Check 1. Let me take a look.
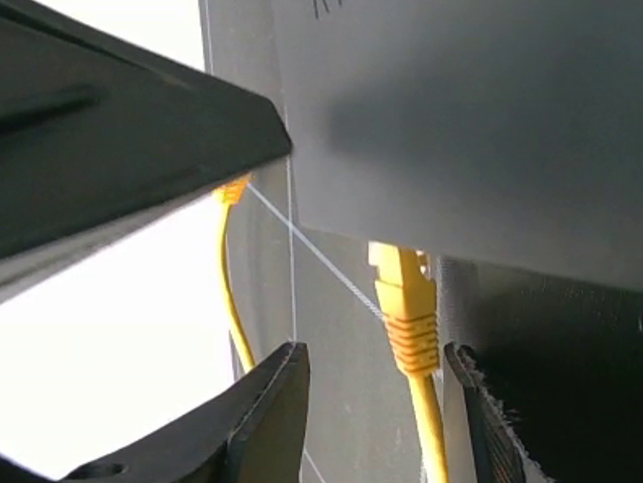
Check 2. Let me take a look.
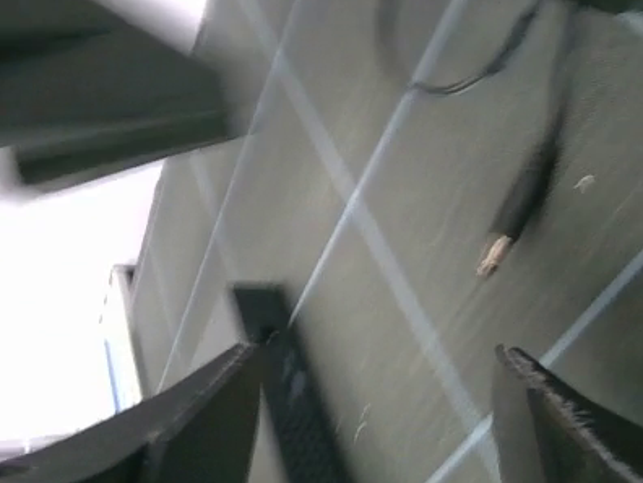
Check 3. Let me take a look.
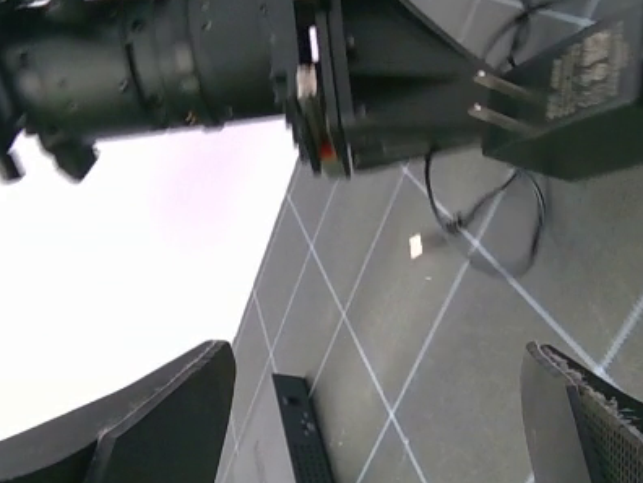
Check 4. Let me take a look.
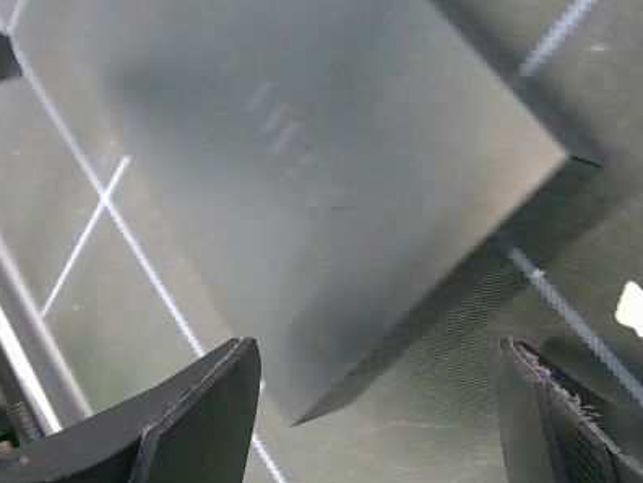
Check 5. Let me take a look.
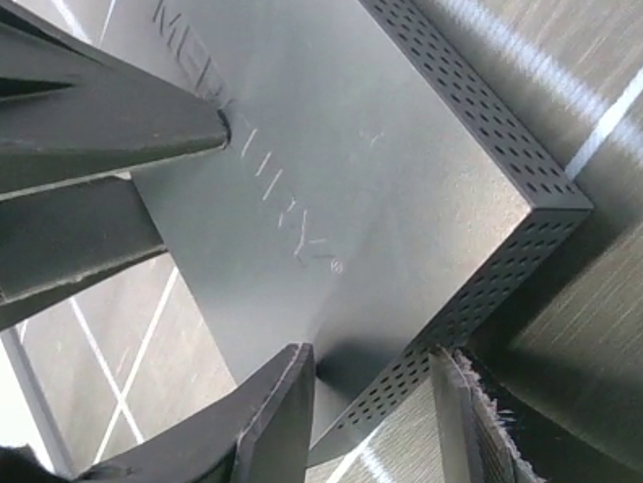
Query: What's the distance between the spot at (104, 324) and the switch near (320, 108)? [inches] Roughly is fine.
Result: 8
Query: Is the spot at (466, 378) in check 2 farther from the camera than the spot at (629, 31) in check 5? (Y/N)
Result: Y
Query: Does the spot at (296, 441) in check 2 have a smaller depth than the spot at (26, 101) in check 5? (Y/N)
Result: N
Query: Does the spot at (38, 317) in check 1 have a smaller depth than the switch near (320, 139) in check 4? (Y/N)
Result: N
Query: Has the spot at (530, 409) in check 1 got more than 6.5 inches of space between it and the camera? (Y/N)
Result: N
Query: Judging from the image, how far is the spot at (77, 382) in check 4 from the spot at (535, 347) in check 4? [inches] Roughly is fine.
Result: 8
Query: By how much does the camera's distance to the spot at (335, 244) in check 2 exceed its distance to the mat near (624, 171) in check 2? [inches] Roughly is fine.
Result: 5
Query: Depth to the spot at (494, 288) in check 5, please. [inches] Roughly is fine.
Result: 5
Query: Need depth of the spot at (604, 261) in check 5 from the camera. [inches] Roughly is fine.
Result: 5
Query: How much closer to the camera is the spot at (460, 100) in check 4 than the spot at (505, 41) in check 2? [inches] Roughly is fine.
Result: 2
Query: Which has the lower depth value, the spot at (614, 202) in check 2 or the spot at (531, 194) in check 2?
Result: spot at (614, 202) in check 2
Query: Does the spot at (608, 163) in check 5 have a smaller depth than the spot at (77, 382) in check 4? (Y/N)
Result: Y
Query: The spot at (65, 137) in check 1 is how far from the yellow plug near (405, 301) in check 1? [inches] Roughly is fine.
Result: 3
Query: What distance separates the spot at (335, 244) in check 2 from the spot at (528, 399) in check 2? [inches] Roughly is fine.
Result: 6
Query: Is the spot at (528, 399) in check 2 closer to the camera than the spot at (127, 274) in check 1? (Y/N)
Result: Y
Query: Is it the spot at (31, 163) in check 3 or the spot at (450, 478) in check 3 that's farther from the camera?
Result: spot at (31, 163) in check 3
